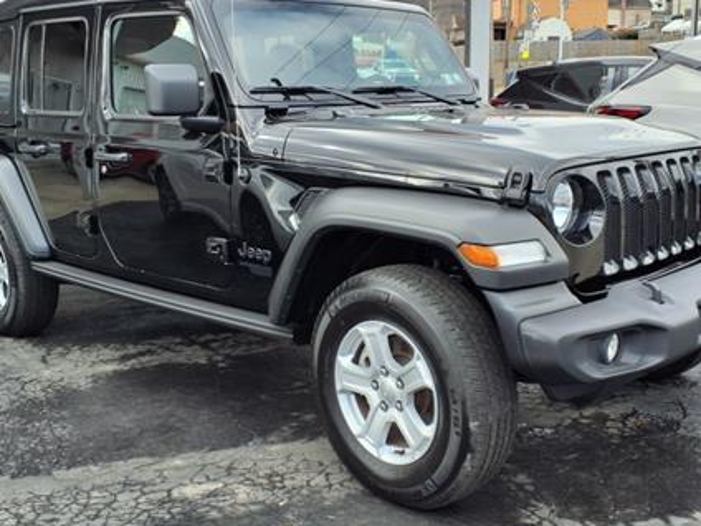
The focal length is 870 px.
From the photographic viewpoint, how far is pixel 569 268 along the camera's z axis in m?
2.75

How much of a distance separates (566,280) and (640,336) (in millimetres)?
304

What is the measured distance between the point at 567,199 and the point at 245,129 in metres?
1.38

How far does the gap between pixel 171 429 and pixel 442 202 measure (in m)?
1.72

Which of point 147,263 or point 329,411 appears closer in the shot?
point 329,411

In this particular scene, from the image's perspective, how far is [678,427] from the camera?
368 cm

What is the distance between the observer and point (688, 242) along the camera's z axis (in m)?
3.35

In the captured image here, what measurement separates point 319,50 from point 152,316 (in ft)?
7.96

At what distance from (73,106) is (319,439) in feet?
7.02

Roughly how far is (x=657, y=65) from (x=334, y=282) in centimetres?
390

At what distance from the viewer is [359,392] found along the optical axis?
311cm

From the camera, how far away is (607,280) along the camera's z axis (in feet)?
9.70

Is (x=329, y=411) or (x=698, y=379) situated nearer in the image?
(x=329, y=411)

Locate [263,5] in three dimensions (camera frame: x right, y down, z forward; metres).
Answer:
(-0.39, -1.15, 3.91)

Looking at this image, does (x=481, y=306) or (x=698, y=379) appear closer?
(x=481, y=306)

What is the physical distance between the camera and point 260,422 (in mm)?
3880

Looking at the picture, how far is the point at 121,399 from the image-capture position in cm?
420

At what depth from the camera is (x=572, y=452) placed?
348 centimetres

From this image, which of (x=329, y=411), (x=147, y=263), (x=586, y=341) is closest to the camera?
(x=586, y=341)

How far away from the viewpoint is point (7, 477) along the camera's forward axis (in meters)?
3.41

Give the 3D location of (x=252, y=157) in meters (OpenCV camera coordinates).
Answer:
(-0.39, -0.42, 3.50)

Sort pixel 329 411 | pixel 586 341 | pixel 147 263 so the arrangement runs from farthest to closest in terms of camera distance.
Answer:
pixel 147 263, pixel 329 411, pixel 586 341

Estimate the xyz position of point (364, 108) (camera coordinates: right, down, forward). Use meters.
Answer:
(0.06, -0.67, 3.79)
